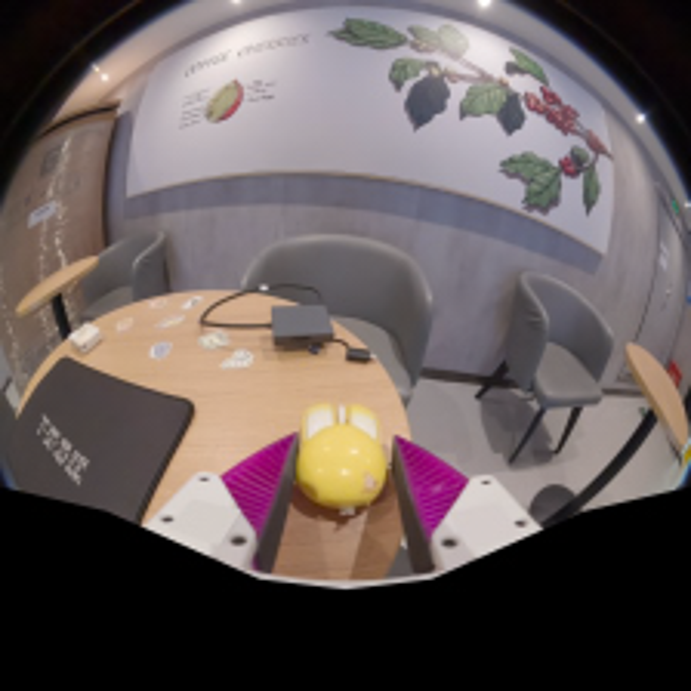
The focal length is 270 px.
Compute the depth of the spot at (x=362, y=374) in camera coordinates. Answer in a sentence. I'd estimate 0.290 m.
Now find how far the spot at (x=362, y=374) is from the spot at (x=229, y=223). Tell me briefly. Somewhere around 1.291 m.
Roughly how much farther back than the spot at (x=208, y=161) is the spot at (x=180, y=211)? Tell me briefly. 0.183 m, approximately.
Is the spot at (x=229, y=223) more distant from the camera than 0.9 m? Yes.
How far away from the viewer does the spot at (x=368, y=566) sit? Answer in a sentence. The spot at (x=368, y=566) sits about 0.125 m away.
